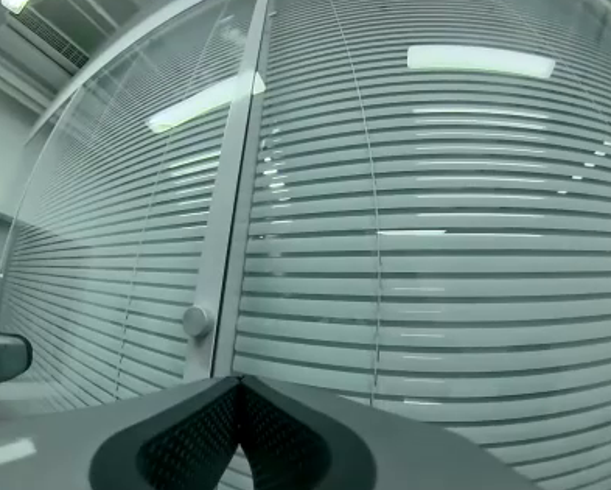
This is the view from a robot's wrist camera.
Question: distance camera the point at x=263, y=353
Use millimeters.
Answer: about 217 millimeters

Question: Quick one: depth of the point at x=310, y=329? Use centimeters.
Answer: about 21.8 centimeters

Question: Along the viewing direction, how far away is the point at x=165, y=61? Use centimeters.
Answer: about 56.6 centimeters

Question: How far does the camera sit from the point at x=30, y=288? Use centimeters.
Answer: about 36.7 centimeters

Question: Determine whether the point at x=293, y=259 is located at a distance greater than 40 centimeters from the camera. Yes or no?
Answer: no

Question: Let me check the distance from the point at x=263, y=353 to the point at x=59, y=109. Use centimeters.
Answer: about 194.1 centimeters

